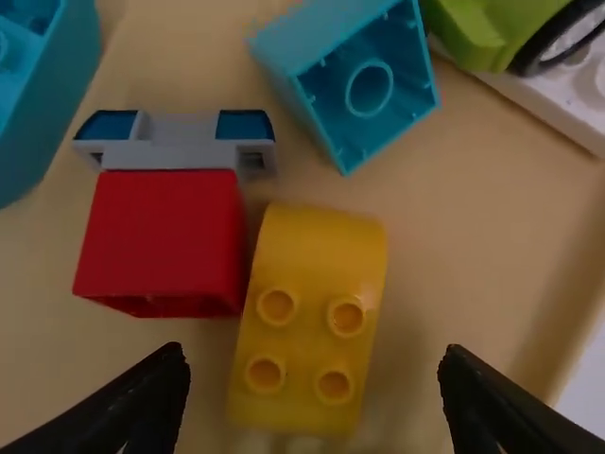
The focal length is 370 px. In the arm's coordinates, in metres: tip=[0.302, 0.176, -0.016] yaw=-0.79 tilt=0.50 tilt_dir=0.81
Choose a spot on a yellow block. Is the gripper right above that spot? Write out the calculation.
Yellow block: at (307, 321)
Going straight down, the gripper lands at: (312, 364)
Gap right in the picture ≈ -0.001 m
Gap up in the picture ≈ 0.013 m
Picture right, in the arm's axes = (cos(yaw), sin(yaw)) = (cos(-0.79), sin(-0.79)) = (0.704, -0.710)
Picture up, in the arm's axes = (-sin(yaw), cos(yaw)) = (0.710, 0.704)
Move = gap right * picture right + gap up * picture up = -0.001 * (0.704, -0.710) + 0.013 * (0.710, 0.704) = (0.009, 0.010) m
New position = tip + move = (0.302, 0.176) + (0.009, 0.010) = (0.311, 0.186) m
Length of the move = sqrt(0.009^2 + 0.010^2) = 0.013 m
Lined up (within 0.02 m)? 0.013 < 0.02, so yes
